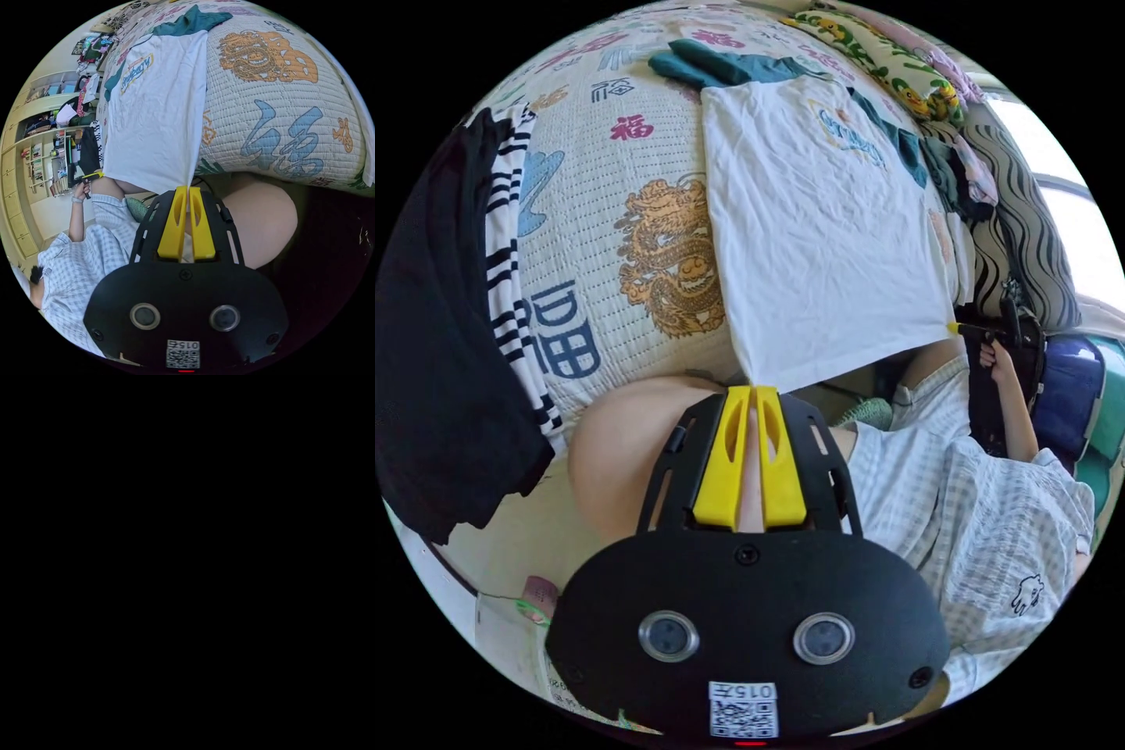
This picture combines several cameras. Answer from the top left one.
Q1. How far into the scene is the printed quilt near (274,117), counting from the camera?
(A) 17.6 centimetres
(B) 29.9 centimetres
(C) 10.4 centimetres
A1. C

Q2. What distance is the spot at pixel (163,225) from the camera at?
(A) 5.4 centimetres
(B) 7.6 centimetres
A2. B

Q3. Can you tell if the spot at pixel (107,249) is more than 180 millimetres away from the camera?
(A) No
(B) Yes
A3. B

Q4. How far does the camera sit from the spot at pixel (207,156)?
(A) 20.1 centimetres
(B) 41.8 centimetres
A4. A

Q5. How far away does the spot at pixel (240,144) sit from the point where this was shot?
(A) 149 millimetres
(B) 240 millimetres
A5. A

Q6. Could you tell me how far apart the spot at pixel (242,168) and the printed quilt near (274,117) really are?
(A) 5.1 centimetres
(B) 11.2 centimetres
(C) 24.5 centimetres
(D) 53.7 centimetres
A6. B

